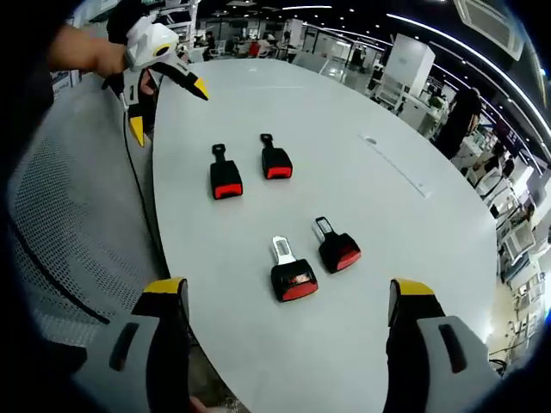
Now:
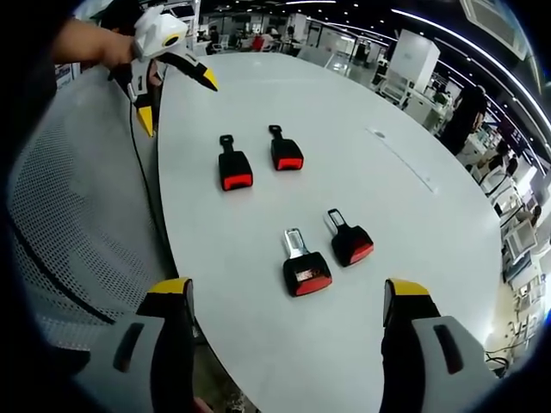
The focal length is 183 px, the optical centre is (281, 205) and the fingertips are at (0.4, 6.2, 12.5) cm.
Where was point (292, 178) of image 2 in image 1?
[281, 186]
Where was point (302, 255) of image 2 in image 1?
[289, 262]
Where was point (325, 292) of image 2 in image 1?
[312, 298]
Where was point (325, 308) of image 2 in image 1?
[312, 314]
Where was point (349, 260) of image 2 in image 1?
[335, 267]
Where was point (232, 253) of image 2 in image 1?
[222, 260]
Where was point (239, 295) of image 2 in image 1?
[228, 302]
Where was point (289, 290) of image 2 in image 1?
[277, 296]
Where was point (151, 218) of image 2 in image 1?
[146, 227]
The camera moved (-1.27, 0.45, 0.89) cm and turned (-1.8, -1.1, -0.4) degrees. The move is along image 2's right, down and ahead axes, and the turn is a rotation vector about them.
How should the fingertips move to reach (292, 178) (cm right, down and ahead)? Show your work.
Same point in image 1: (281, 186)
Lens distortion: small
Without the rotation = (281, 186) rotated by (1.8, 1.1, 0.4) degrees = (285, 180)
Parallax in x = 285 − 292 = -7 px, too small to triangulate
Estimated depth ≈ 35.7 cm
Right of the camera = (x − centre x) × depth ÷ focal length = (292 − 281) × 35.7 ÷ 183 = 2.1 cm
Down from the camera = (y − centre y) × depth ÷ focal length = (178 − 205) × 35.7 ÷ 183 = -5.3 cm
Offset = (right, down, depth) − fingertips = (2.1, -5.3, 35.7) − (0.4, 6.2, 12.5) = (1.7, -11.5, 23.2) cm
Is that point where the fingertips would close? no
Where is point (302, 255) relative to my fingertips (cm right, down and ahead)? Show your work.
Same point in image 1: (289, 262)
Lens distortion: small
Without the rotation = (289, 262) rotated by (1.8, 1.1, 0.4) degrees = (292, 256)
Parallax in x = 292 − 302 = -10 px
Pixels from centre = 292 − 281 = 11 px
Depth = (focal length × move right − pixels from centre × move ahead) ÷ parallax = (183 × (-1.27) − 11 × 0.89) ÷ (-10) = (-232.41 − 9.79) ÷ (-10) = -242.2 ÷ (-10) = 24.2 cm
Right of the camera ≈ 2.9 cm
Down from the camera ≈ 6.7 cm
Offset = (right, down, depth) − fingertips = (2.9, 6.7, 24.2) − (0.4, 6.2, 12.5) = (2.5, 0.5, 11.7) cm
Is that point where the fingertips would close? no
